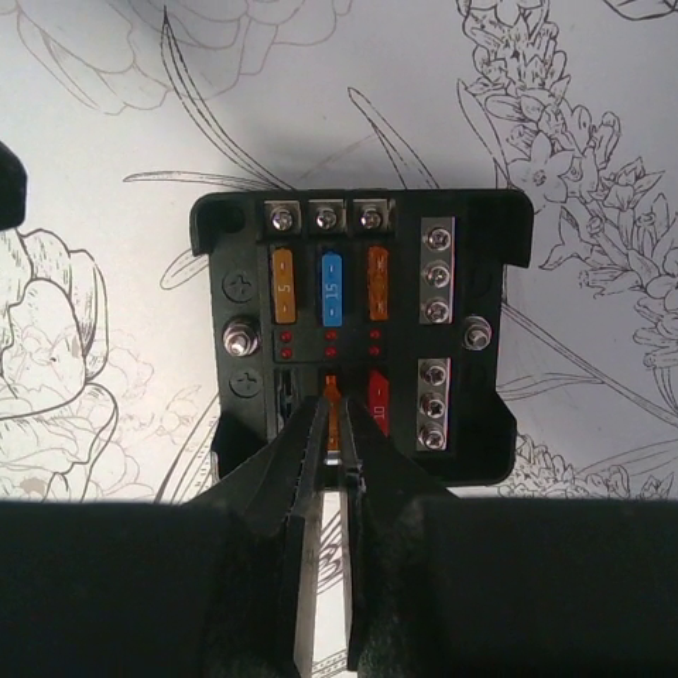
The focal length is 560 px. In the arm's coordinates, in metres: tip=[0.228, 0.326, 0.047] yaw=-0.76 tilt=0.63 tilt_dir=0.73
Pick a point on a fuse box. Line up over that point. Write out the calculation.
Fuse box: pixel (365, 338)
Spot straight below the gripper: (318, 401)
Gap right in the picture ≈ 0.014 m
Gap up in the picture ≈ 0.016 m
Picture right, in the arm's axes = (cos(yaw), sin(yaw)) = (cos(-0.76), sin(-0.76)) = (0.725, -0.689)
Picture up, in the arm's axes = (-sin(yaw), cos(yaw)) = (0.689, 0.725)
Move = gap right · picture right + gap up · picture up = 0.014 · (0.725, -0.689) + 0.016 · (0.689, 0.725) = (0.021, 0.002) m
Target = tip + move = (0.228, 0.326) + (0.021, 0.002) = (0.249, 0.328) m
Length of the move = √(0.021² + 0.002²) = 0.021 m
Lined up before the move (within 0.02 m)? 0.021 ≥ 0.02, so no
